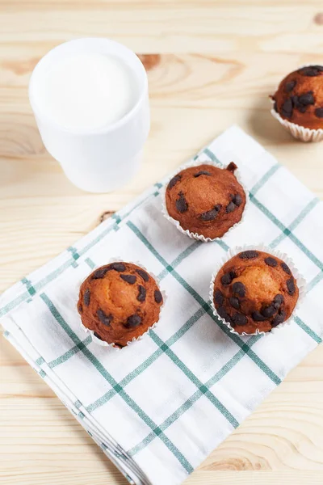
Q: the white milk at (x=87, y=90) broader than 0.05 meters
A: Yes.
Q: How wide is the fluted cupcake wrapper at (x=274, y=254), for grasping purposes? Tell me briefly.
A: 0.072 meters or so.
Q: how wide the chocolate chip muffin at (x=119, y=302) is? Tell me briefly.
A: The chocolate chip muffin at (x=119, y=302): about 0.059 meters.
